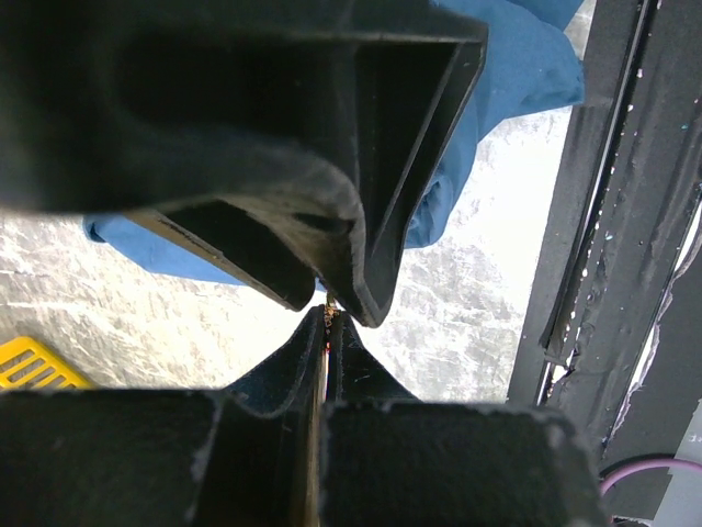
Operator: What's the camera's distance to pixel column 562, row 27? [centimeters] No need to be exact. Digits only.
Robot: 26
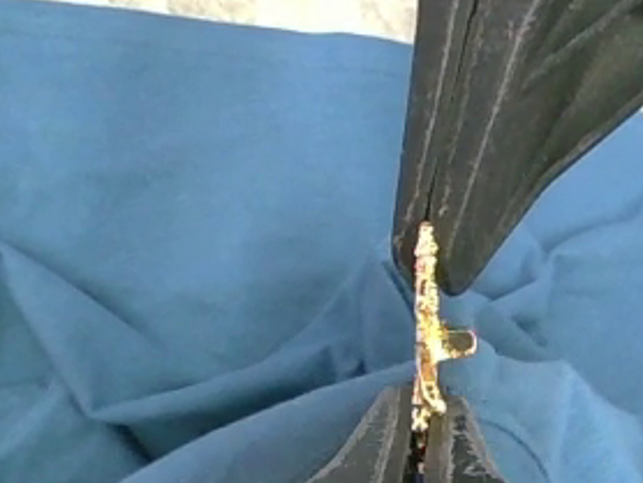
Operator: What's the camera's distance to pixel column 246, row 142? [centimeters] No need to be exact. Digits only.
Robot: 42
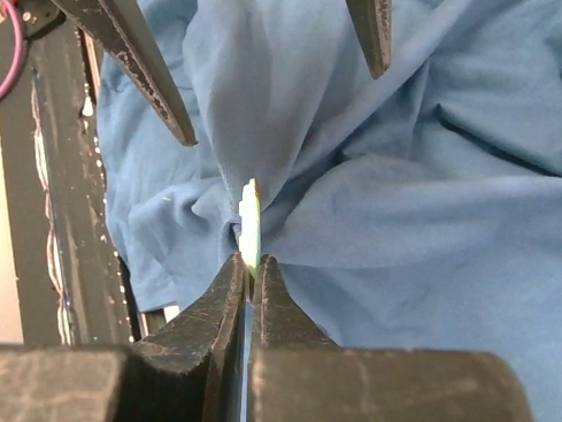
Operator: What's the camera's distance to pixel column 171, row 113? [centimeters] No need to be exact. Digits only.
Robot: 15
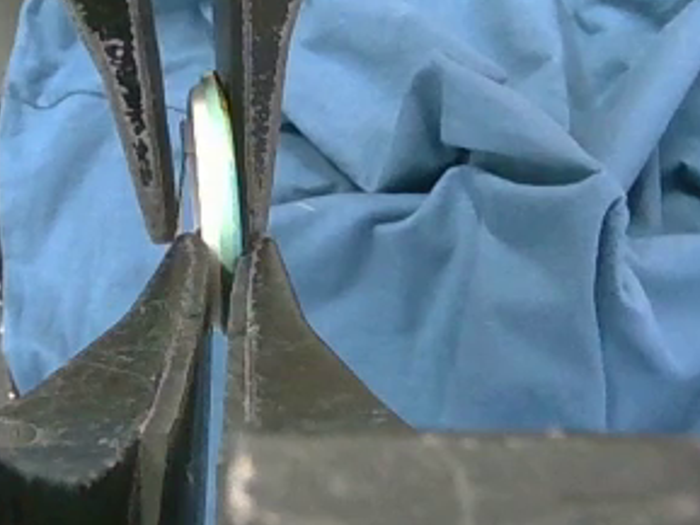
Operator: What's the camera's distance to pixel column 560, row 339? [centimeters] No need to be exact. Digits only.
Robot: 27
